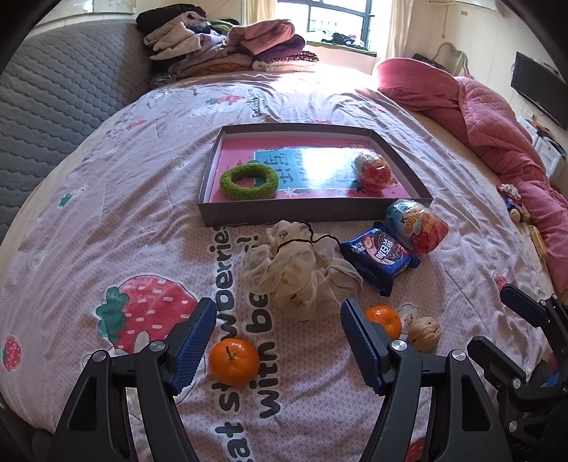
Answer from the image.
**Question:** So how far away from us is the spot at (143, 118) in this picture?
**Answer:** 46.2 centimeters.

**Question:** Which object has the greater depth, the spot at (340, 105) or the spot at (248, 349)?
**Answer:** The spot at (340, 105).

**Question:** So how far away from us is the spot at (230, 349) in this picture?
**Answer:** 14.2 centimeters.

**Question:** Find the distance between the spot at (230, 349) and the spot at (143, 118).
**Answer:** 64.9 centimeters.

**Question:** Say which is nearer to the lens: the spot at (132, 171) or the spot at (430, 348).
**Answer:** The spot at (430, 348).

